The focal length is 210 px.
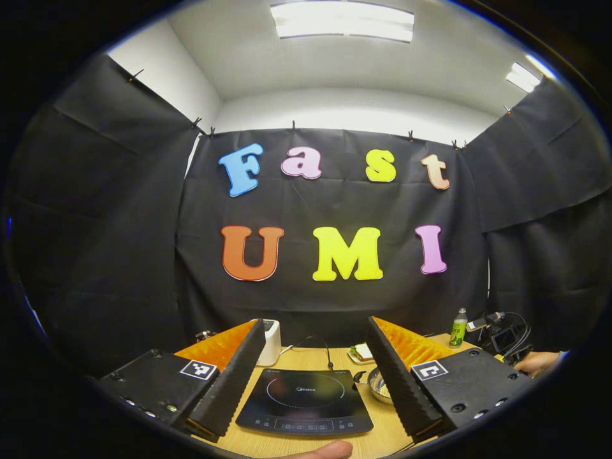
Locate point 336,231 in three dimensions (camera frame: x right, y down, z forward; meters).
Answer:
(0.162, 0.010, 1.080)

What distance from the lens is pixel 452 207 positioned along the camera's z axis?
110.6 centimetres

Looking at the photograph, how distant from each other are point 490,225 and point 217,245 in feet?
5.672

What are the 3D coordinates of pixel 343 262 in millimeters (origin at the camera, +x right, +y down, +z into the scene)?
(194, 192, 1023)

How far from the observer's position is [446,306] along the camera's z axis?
906 mm

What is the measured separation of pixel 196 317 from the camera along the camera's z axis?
90.0 cm

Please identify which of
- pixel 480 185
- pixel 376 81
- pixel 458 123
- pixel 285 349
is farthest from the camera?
pixel 376 81

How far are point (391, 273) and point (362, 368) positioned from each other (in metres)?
0.593

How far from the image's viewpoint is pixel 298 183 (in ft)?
3.788

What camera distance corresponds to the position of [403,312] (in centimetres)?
91.6

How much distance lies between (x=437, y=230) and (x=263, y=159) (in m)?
1.194

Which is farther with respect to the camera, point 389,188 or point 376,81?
point 376,81

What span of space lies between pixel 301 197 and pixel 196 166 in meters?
0.739

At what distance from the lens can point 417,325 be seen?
0.886 m

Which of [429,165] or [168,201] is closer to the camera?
[168,201]

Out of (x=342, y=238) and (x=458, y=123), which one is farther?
(x=458, y=123)

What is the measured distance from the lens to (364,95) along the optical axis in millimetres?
2023

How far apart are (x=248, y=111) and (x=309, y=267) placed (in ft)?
7.649

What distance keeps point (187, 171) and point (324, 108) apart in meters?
1.783

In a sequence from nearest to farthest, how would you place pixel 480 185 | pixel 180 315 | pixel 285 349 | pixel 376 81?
pixel 285 349 < pixel 180 315 < pixel 480 185 < pixel 376 81

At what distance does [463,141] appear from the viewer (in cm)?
131.6

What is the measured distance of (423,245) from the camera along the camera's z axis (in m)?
1.032

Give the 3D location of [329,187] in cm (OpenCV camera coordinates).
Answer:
(13.6, -27.6, 115.3)
